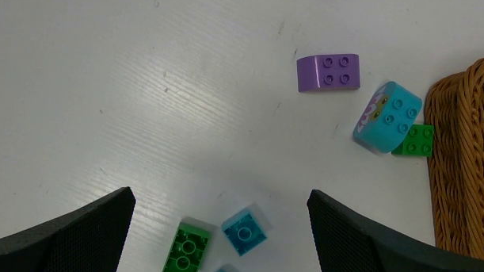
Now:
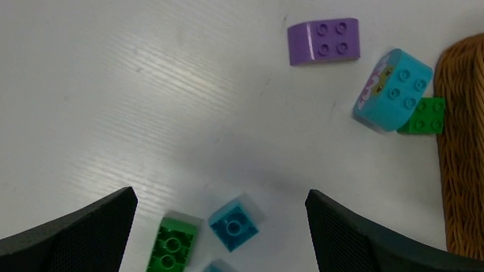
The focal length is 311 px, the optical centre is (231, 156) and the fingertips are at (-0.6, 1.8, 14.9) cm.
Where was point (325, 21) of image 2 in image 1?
[330, 55]
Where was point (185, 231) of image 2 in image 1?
[201, 234]
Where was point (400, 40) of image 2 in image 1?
[394, 75]
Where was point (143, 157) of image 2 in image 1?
[165, 167]
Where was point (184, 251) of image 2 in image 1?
[198, 254]
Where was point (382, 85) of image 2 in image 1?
[379, 112]
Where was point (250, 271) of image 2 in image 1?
out of view
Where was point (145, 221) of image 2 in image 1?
[163, 225]
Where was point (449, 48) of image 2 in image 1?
[437, 83]
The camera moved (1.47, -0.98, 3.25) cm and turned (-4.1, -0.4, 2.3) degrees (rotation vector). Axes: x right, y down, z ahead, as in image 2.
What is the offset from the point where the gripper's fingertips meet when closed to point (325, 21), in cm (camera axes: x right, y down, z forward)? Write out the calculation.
Same point in image 1: (330, 55)
Lens distortion: small
With the camera's turn undone = (330, 55) rotated by (4.1, 0.4, -2.3) degrees = (330, 25)
Shift in x = 330 − 325 = 5 px, too small to triangulate
Estimated depth ≈ 24.9 cm
Right of the camera ≈ 7.6 cm
Down from the camera ≈ -11.0 cm
Offset = (right, down, depth) − fingertips = (7.6, -11.0, 24.9) − (-0.6, 1.8, 14.9) = (8.2, -12.8, 10.0) cm
If I closed now, would that point be between the fingertips? no
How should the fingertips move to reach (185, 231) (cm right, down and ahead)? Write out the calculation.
Same point in image 1: (201, 234)
Lens distortion: small
With the camera's turn undone = (201, 234) rotated by (4.1, 0.4, -2.3) degrees = (206, 212)
Shift in x = 206 − 185 = 21 px
Pixels from centre = 206 − 231 = -25 px
Depth = (focal length × move right − pixels from centre × move ahead) / shift = (311 × 1.47 − (-25) × 3.25) / 21 = (457.17 − (-81.25)) / 21 = 538.42 / 21 = 25.6 cm
Right of the camera = (x − centre x) × depth / focal length = (185 − 231) × 25.6 / 311 = -3.8 cm
Down from the camera = (y − centre y) × depth / focal length = (231 − 156) × 25.6 / 311 = 6.2 cm
Offset = (right, down, depth) − fingertips = (-3.8, 6.2, 25.6) − (-0.6, 1.8, 14.9) = (-3.2, 4.4, 10.7) cm
If I closed now, would that point be between the fingertips? no
